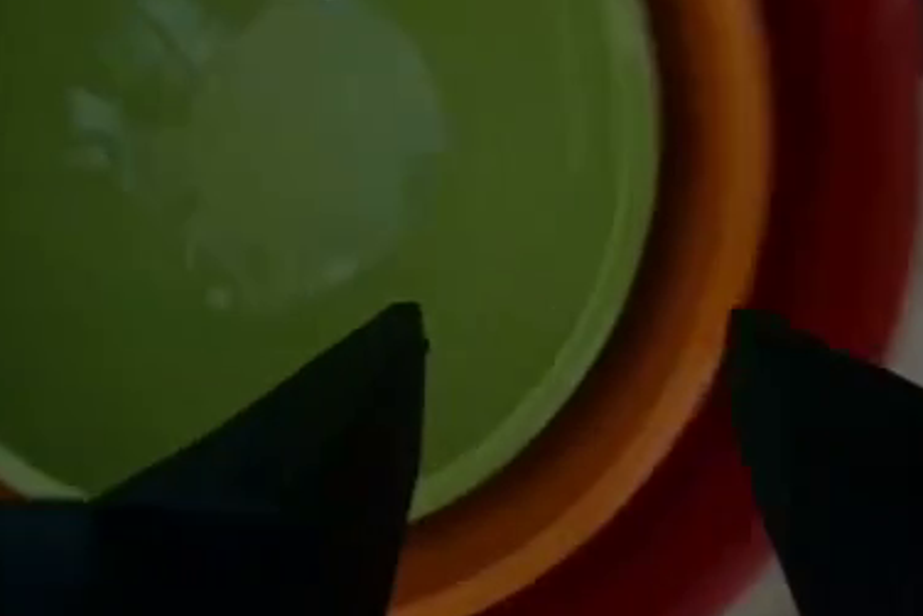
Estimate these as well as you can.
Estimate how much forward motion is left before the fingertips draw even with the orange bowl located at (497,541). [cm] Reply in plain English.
Projected onto the approach axis, the distance from the fingertips to the orange bowl located at (497,541) comes to 4.3 centimetres.

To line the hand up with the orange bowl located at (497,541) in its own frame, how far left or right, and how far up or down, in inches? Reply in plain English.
To center the orange bowl located at (497,541) on the tool axis, the gripper moves 0.6 inches to the left and 2.9 inches down.

